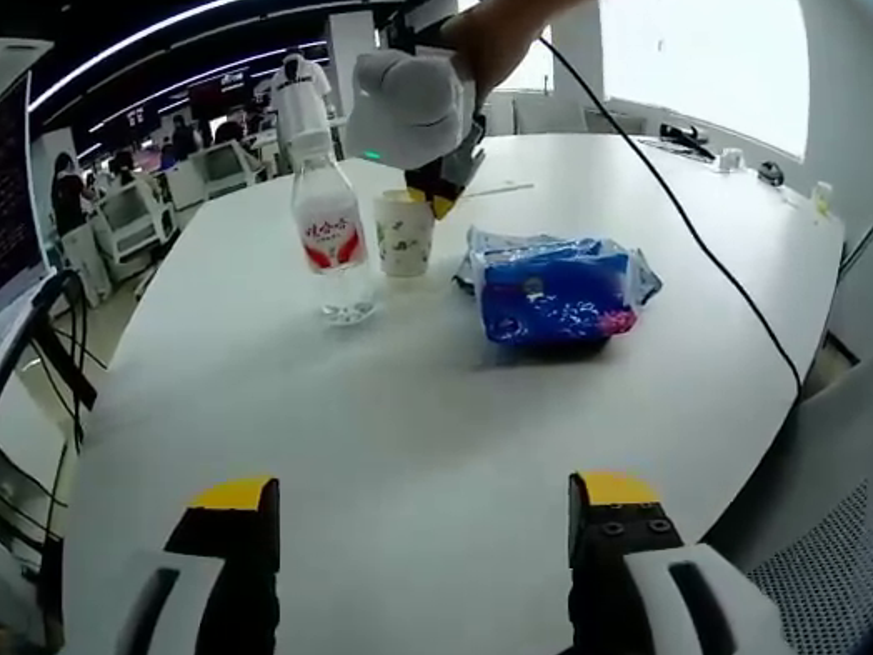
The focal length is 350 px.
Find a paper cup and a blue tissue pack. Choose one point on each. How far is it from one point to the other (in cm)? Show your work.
Paper cup: at (404, 220), depth ≈ 33.4 cm
Blue tissue pack: at (548, 290), depth ≈ 27.8 cm
Difference in the image plane ≈ 14.3 cm
Depth difference = 33.4 − 27.8 = 5.6 cm
Straight-line distance = √(difference in the image plane² + depth difference²) = √(14.3² + 5.6²) = 15.4 cm
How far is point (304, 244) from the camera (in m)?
0.274
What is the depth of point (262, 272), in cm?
44.3
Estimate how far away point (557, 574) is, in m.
0.141
